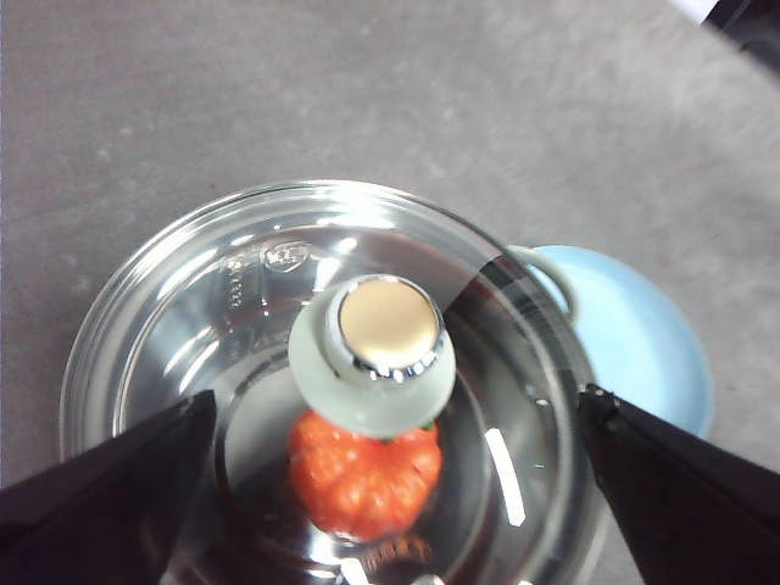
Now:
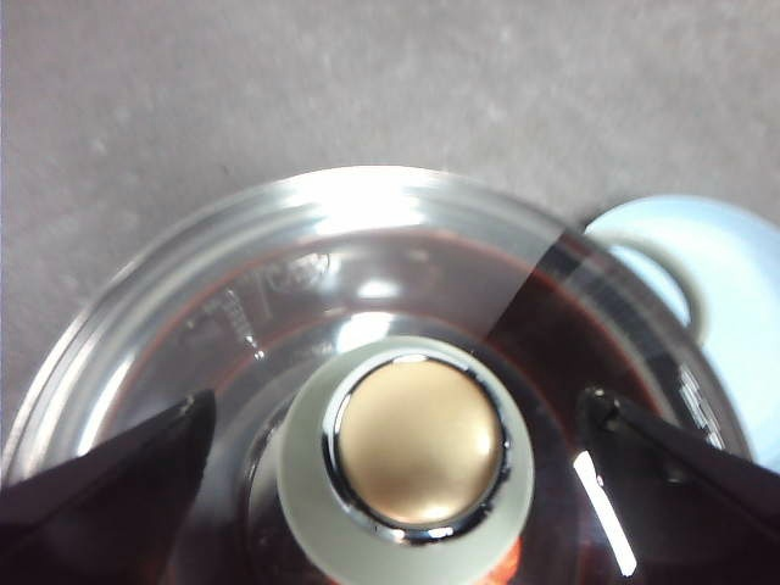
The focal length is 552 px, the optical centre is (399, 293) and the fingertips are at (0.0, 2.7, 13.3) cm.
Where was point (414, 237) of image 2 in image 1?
[379, 237]
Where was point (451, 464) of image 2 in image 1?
[406, 338]
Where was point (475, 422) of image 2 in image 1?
[422, 317]
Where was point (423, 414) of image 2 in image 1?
[391, 310]
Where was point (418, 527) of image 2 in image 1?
[385, 368]
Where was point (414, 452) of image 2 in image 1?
[384, 329]
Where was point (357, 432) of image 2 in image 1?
[350, 315]
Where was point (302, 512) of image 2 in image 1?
[309, 379]
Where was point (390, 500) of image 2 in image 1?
[369, 352]
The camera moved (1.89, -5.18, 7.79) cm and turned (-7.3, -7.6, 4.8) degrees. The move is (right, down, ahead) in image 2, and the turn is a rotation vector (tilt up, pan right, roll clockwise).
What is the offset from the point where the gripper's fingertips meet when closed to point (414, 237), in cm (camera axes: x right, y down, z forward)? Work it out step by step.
Same point in image 1: (379, 237)
Lens distortion: small
Without the rotation = (379, 237) rotated by (7.3, 7.6, -4.8) degrees = (445, 163)
Disparity in y = 163 - 237 = -74 px
Pixels from centre = 163 - 293 = -130 px
Depth = (focal length × move down - pixels from centre × move ahead) / disparity = (552 × (-5.18) - (-130) × 7.79) / (-74) = (-2859.36 - (-1012.7)) / (-74) = -1846.66 / (-74) = 25.0 cm
Right of the camera = (x - centre x) × depth / focal length = (414 - 399) × 25.0 / 552 = 0.7 cm
Down from the camera = (y - centre y) × depth / focal length = (237 - 293) × 25.0 / 552 = -2.5 cm
Offset = (right, down, depth) - fingertips = (0.7, -2.5, 25.0) - (0.0, 2.7, 13.3) = (0.7, -5.2, 11.7) cm
Would closing now pinch that exact spot? no
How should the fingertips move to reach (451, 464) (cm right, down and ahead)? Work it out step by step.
Same point in image 1: (406, 338)
Lens distortion: small
Without the rotation = (406, 338) rotated by (7.3, 7.6, -4.8) degrees = (481, 264)
Disparity in y = 264 - 464 = -200 px
Pixels from centre = 264 - 293 = -29 px
Depth = (focal length × move down - pixels from centre × move ahead) / disparity = (552 × (-5.18) - (-29) × 7.79) / (-200) = (-2859.36 - (-225.91)) / (-200) = -2633.45 / (-200) = 13.2 cm
Right of the camera = (x - centre x) × depth / focal length = (451 - 399) × 13.2 / 552 = 1.2 cm
Down from the camera = (y - centre y) × depth / focal length = (464 - 293) × 13.2 / 552 = 4.1 cm
Offset = (right, down, depth) - fingertips = (1.2, 4.1, 13.2) - (0.0, 2.7, 13.3) = (1.2, 1.4, -0.1) cm
Would closing now pinch that exact spot? maybe
